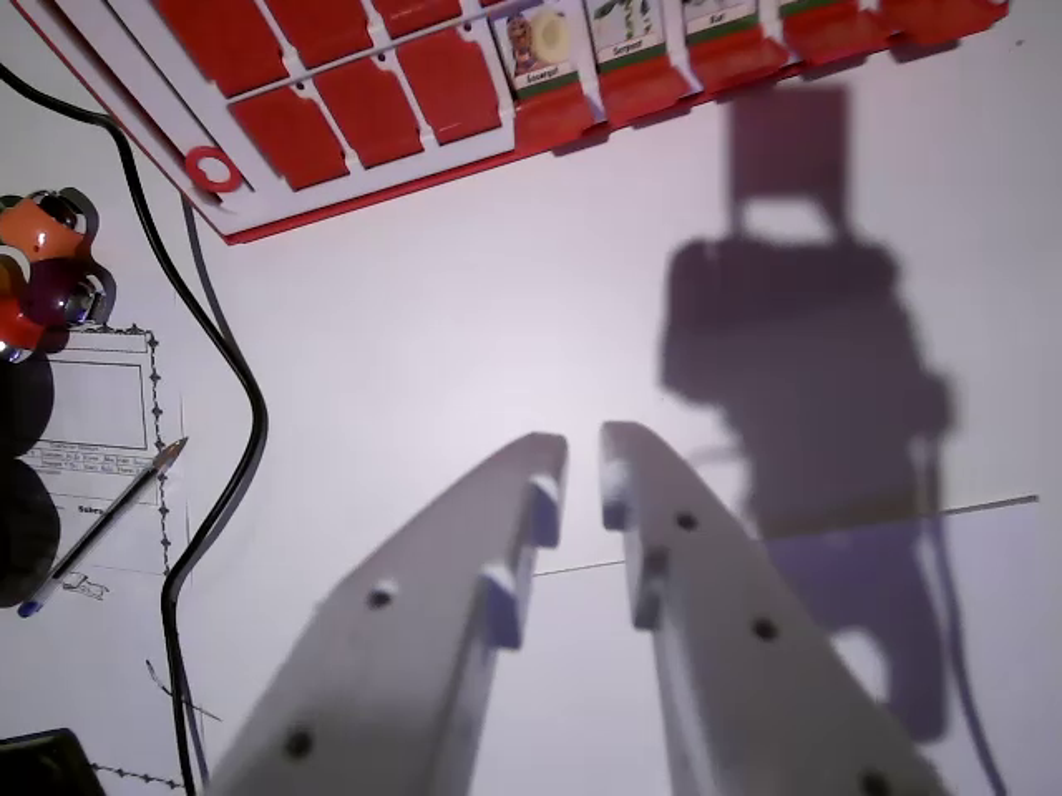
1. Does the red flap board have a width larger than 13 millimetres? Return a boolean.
True
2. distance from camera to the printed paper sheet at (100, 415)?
Looks like 278 millimetres.
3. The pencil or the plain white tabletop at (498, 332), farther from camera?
The more distant is the pencil.
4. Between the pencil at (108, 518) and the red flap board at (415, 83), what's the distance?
Looks like 254 millimetres.
